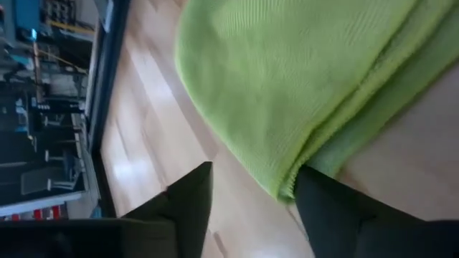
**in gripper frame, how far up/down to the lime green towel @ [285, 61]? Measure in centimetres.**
up 4.8

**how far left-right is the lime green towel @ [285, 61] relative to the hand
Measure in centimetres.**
right 1.8

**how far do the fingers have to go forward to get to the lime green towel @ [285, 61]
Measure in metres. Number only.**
0.030

